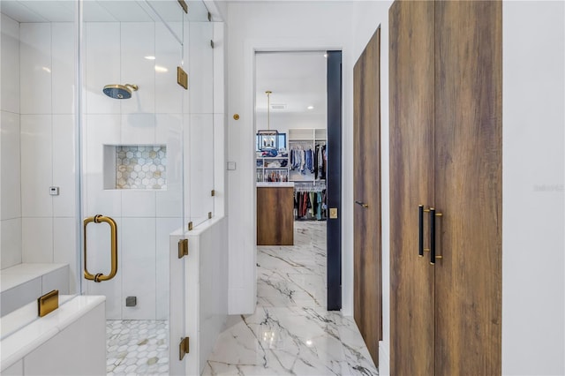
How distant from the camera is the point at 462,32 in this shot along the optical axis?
0.90 meters

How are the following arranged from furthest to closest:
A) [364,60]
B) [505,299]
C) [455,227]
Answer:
[364,60] → [455,227] → [505,299]

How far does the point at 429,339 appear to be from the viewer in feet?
3.70

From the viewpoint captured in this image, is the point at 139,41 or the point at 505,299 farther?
the point at 139,41

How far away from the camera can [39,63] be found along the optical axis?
773 mm

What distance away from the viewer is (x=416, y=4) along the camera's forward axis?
124 centimetres

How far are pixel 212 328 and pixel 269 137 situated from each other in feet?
20.3

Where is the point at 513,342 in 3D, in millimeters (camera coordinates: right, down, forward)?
(539, 360, 705)

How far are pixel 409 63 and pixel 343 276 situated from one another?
184 centimetres

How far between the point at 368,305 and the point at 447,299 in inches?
43.8

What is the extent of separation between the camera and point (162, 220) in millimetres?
1586

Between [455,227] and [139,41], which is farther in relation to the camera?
[139,41]

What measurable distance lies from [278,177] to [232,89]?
5697 mm

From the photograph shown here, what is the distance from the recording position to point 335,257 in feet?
8.64

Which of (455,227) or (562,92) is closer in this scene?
(562,92)

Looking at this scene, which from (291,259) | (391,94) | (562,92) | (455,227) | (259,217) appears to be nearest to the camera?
(562,92)

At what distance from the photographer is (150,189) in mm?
1534

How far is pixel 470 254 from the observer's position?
0.87 metres

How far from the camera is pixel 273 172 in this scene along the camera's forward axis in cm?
830

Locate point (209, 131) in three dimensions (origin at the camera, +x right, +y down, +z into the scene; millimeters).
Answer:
(-557, -428, 2307)

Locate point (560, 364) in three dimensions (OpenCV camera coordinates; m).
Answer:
(0.54, 0.34, 0.58)

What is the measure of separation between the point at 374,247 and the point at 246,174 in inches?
48.6

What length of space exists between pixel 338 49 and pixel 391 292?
1979mm
